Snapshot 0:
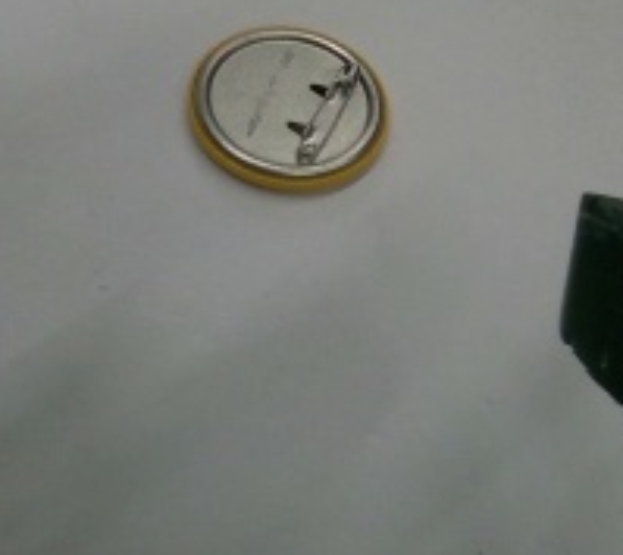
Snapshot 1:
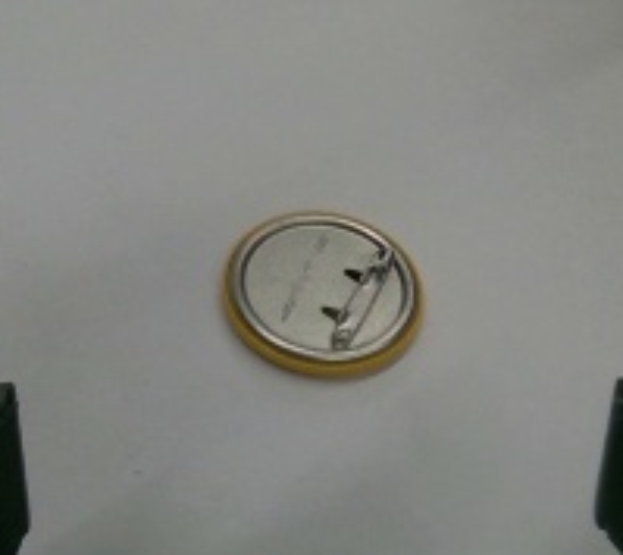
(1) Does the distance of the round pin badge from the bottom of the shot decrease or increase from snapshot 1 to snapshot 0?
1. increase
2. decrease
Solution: 1. increase
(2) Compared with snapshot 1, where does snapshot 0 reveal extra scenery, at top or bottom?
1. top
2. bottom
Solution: 2. bottom
